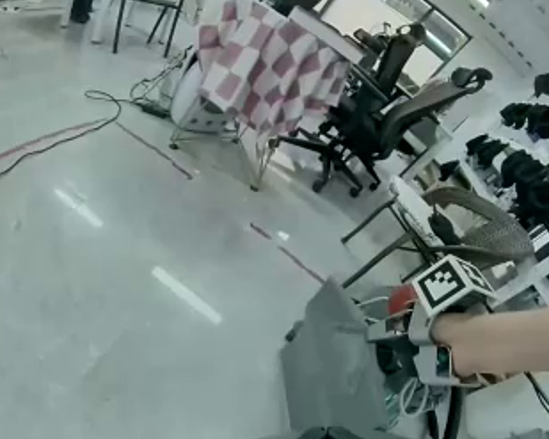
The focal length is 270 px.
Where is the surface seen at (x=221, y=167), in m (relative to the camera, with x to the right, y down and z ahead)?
(-0.242, -0.238, 1.274)

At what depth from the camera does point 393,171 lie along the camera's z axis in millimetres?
2776

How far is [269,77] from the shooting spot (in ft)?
2.931

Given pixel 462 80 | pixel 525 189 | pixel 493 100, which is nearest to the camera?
pixel 525 189

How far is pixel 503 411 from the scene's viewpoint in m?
0.686

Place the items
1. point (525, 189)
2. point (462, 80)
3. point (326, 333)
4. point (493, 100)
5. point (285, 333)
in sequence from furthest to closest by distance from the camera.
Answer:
point (493, 100) > point (462, 80) > point (525, 189) > point (285, 333) > point (326, 333)

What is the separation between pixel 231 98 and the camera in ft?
2.763

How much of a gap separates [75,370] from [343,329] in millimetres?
575

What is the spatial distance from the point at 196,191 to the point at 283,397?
2.650ft

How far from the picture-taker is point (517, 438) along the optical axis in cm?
61.7

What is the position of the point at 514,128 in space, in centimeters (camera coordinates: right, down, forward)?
(178.3, -84.2, 166.1)

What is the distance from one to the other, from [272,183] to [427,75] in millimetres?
4544

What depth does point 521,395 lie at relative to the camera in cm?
66.0

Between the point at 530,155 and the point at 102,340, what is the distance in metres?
2.004

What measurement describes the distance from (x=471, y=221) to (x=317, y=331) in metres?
1.088

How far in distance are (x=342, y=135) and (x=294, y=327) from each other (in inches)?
51.28

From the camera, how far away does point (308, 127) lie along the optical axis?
2.047 m

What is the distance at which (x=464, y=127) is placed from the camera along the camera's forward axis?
428.8 cm

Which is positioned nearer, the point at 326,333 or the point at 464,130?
the point at 326,333

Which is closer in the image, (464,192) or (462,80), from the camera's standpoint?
(464,192)

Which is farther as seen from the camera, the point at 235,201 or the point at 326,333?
the point at 235,201

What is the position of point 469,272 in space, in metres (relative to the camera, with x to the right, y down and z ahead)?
(0.244, 0.054, 0.281)

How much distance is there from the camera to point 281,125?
1.010m
